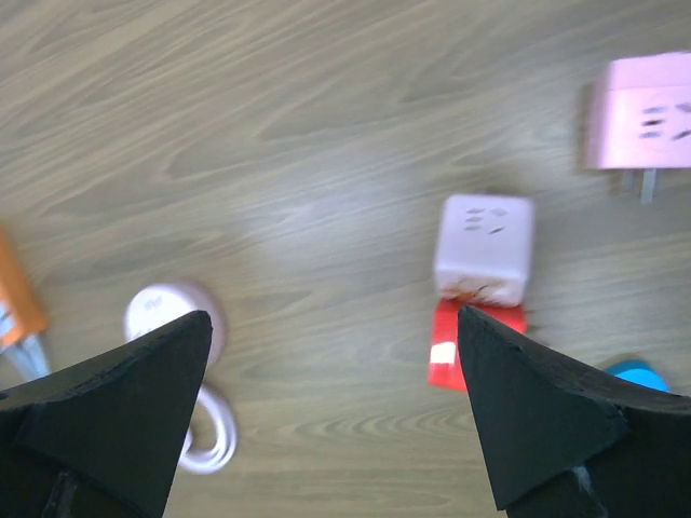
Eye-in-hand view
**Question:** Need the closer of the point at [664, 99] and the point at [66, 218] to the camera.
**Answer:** the point at [664, 99]

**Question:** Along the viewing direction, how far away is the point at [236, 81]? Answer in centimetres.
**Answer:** 36.9 centimetres

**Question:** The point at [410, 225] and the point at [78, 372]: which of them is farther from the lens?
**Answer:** the point at [410, 225]

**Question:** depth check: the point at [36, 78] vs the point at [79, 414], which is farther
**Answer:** the point at [36, 78]

